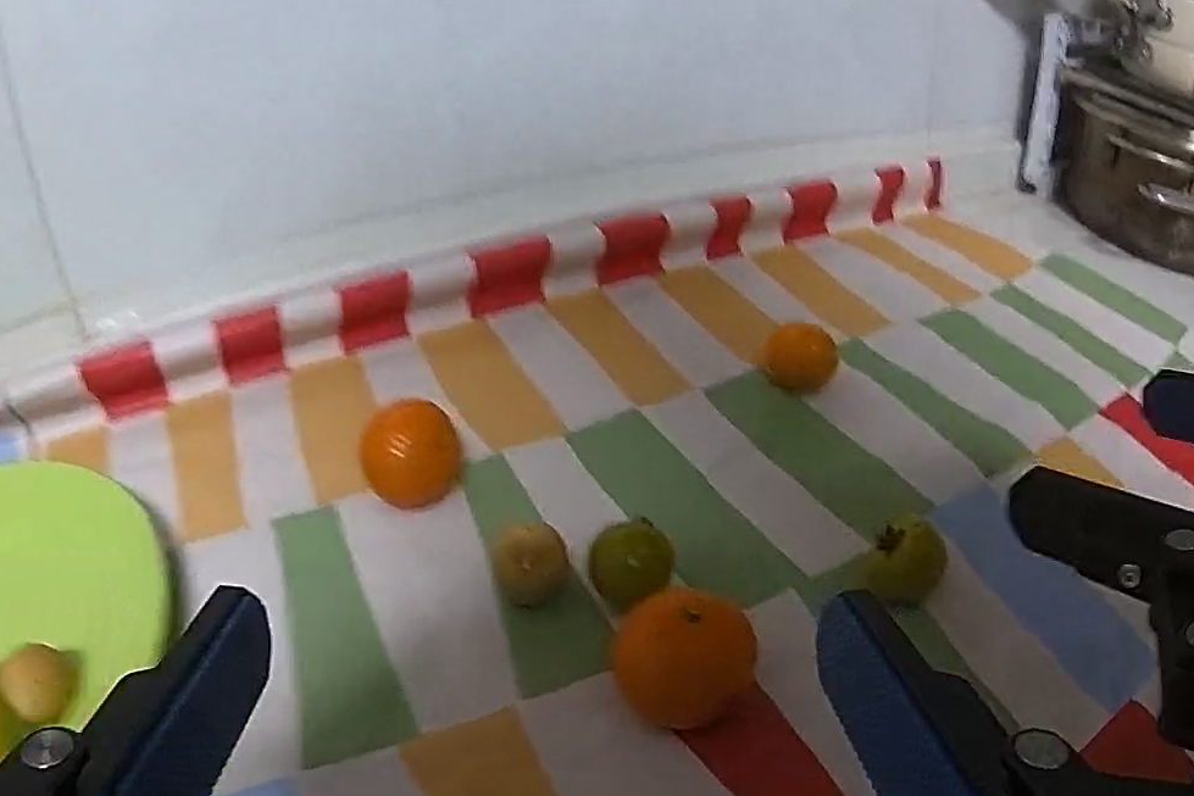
**Question:** Going to the orange fruit at 412,450 after the large round orange at 683,649, would the gripper head right or left?
**Answer:** left

**Question:** If the arm adds an item to the left end of the row formed by the orange fruit at 412,450 and the large round orange at 683,649, which one does it go next to, the orange fruit at 412,450 or the large round orange at 683,649?
**Answer:** the orange fruit

**Question:** If paint floods the photo upward from the bottom, does the large round orange at 683,649 stay clear of it longer than the orange fruit at 412,450?
**Answer:** no

**Question:** Turning the photo upside down by spinning it 180 degrees, on which side would the lime-green plastic plate at 5,555 appear, left or right?
**Answer:** right

**Question:** Which way should the lime-green plastic plate at 5,555 slide to get closer to the centre of the photo, right or left?
**Answer:** right

**Question:** Scanning upward from the bottom edge of the image, which of the large round orange at 683,649 or the orange fruit at 412,450 do you hit last?
**Answer:** the orange fruit

